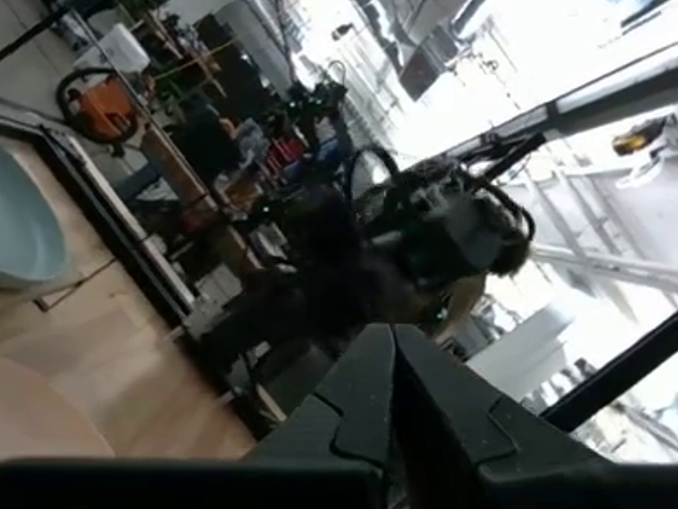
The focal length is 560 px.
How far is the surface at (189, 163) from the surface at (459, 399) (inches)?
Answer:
76.4 inches
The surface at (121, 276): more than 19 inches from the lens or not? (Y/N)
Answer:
Y
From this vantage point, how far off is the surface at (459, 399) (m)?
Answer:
0.072 meters
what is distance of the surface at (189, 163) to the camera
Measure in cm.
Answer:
191.0 centimeters
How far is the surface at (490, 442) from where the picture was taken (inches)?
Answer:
2.4 inches
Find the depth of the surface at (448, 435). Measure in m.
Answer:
0.066 meters
